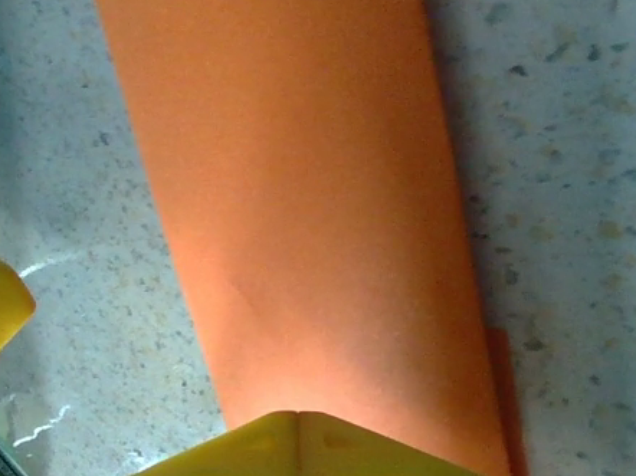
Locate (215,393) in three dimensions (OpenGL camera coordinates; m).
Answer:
(-0.031, -0.047, -0.168)

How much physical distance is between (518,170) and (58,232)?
0.595 ft

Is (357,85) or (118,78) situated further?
(118,78)

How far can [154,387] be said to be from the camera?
19.7 centimetres

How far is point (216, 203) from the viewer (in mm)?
132

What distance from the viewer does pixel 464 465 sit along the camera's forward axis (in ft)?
0.348

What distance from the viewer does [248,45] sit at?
10.8 centimetres

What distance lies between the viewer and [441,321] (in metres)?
0.099

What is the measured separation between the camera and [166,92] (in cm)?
13.2

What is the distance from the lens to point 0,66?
7.75 inches

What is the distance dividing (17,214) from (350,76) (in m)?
0.194

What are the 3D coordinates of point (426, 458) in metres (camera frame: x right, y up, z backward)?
(0.014, -0.029, -0.074)

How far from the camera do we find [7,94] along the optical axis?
0.658ft

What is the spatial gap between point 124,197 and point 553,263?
124 millimetres

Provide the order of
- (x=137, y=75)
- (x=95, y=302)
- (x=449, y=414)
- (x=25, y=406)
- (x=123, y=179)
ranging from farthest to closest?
(x=25, y=406), (x=95, y=302), (x=123, y=179), (x=137, y=75), (x=449, y=414)

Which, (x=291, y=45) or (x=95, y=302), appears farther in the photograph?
(x=95, y=302)

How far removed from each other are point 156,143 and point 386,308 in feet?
0.247

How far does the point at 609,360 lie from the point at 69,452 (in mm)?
300

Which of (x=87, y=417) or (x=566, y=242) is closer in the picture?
(x=566, y=242)

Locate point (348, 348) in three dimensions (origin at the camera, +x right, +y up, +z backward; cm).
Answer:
(0.6, -2.3, -11.6)

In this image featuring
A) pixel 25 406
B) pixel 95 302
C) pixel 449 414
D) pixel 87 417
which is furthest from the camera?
pixel 25 406

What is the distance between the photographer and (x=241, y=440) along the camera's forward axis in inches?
3.10

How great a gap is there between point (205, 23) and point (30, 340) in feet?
0.757
